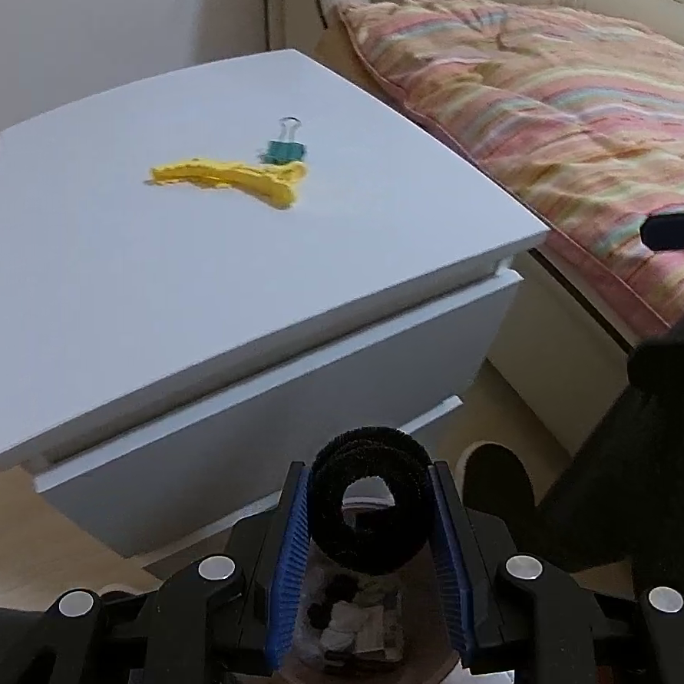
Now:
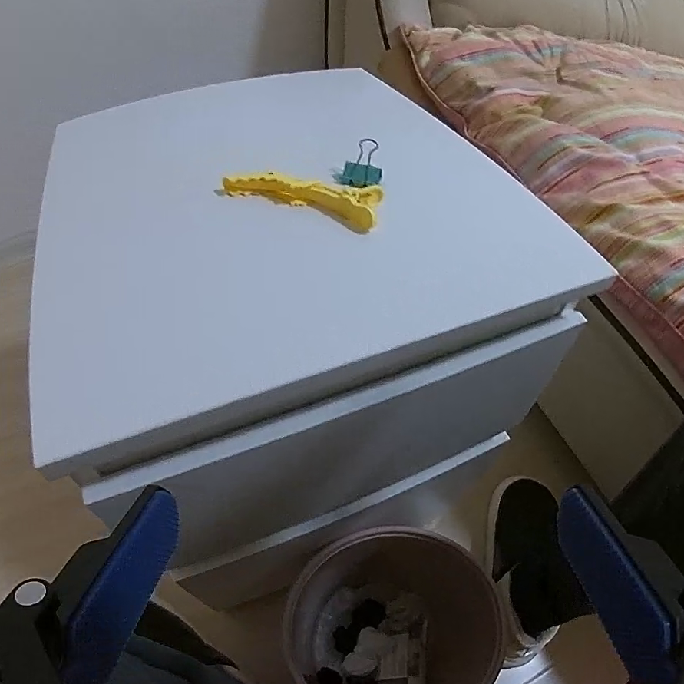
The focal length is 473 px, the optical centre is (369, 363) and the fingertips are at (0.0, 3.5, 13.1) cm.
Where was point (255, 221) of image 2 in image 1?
[184, 206]
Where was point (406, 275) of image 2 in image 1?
[328, 245]
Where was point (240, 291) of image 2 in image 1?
[168, 274]
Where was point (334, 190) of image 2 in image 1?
[256, 169]
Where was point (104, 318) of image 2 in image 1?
[43, 312]
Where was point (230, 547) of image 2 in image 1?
[193, 528]
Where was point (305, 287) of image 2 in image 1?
[229, 265]
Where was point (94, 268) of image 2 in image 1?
[33, 266]
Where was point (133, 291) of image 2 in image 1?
[70, 284]
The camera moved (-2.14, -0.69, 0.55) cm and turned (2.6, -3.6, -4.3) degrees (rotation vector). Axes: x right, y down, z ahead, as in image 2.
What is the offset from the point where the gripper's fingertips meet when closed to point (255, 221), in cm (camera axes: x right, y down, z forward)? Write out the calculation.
In image 1: (184, 206)
Lens distortion: too large to triangulate
Estimated depth ≈ 27.0 cm
Right of the camera ≈ -6.8 cm
Down from the camera ≈ -8.6 cm
Offset = (right, down, depth) − fingertips = (-6.8, -8.6, 27.0) − (0.0, 3.5, 13.1) = (-6.8, -12.1, 13.9) cm
Between the fingers? no
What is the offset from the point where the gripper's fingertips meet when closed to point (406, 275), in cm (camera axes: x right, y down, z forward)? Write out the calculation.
In image 1: (328, 245)
Lens distortion: small
With the camera's turn undone = (328, 245) rotated by (-2.6, 3.6, 4.3) degrees = (366, 266)
Shift in x = 366 − 406 = -40 px
Pixels from centre = 366 − 369 = -3 px
Depth = (focal length × move right − pixels from centre × move ahead) / shift = (473 × (-2.14) − (-3) × 0.55) / (-40) = (-1012.22 − (-1.65)) / (-40) = -1010.57 / (-40) = 25.3 cm
Right of the camera = (x − centre x) × depth / focal length = (406 − 369) × 25.3 / 473 = 2.0 cm
Down from the camera = (y − centre y) × depth / focal length = (275 − 363) × 25.3 / 473 = -4.7 cm
Offset = (right, down, depth) − fingertips = (2.0, -4.7, 25.3) − (0.0, 3.5, 13.1) = (2.0, -8.2, 12.2) cm
Between the fingers? no
